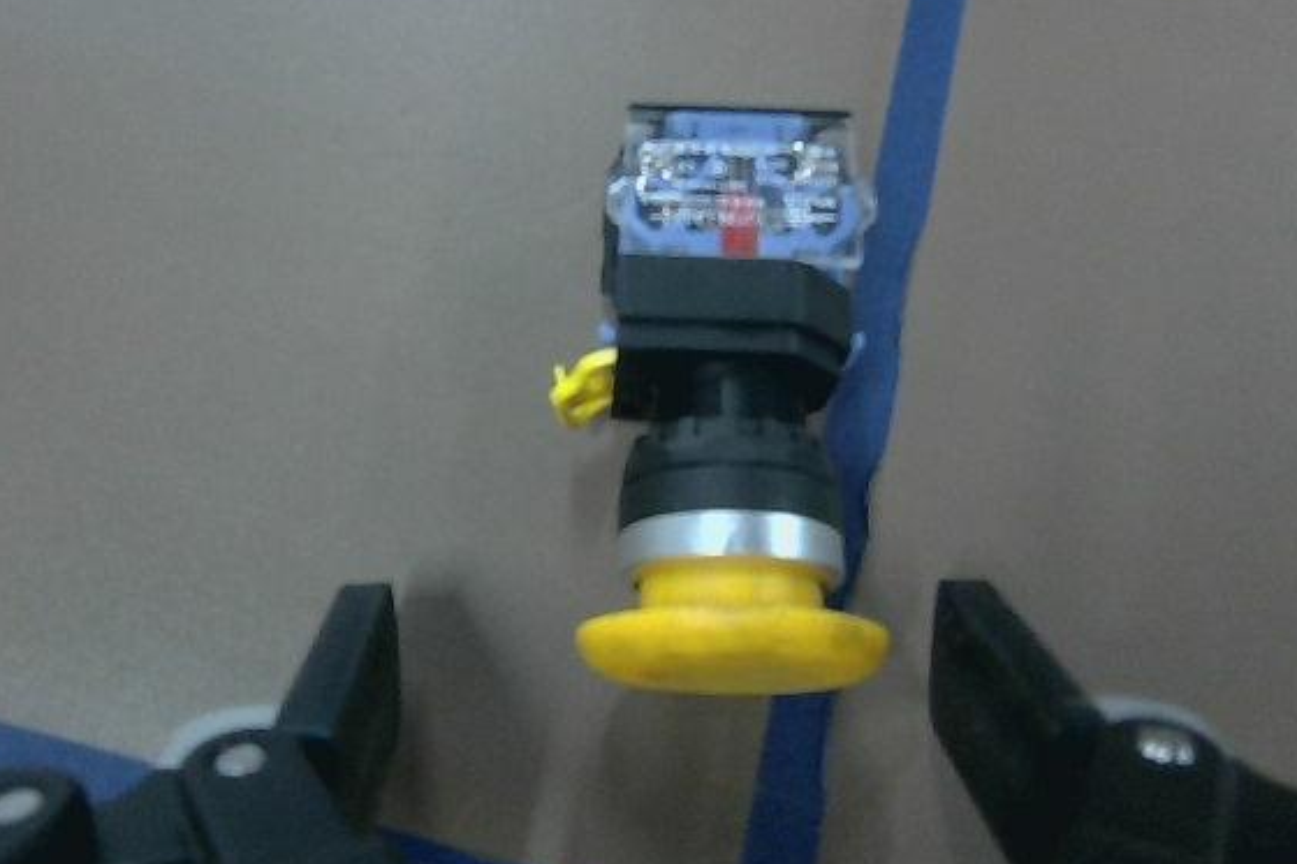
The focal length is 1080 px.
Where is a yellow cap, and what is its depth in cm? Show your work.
Location: (723, 624)
Endpoints: (582, 625), (881, 625)
Span in pixels = 881 - 582 = 299 px
Real span ≈ 3.7 cm
Depth = focal length · real span / span in pixels = 1080 · 3.7 / 299 = 13.4 cm
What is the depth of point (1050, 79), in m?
0.19
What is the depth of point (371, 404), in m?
0.17
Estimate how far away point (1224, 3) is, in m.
0.20
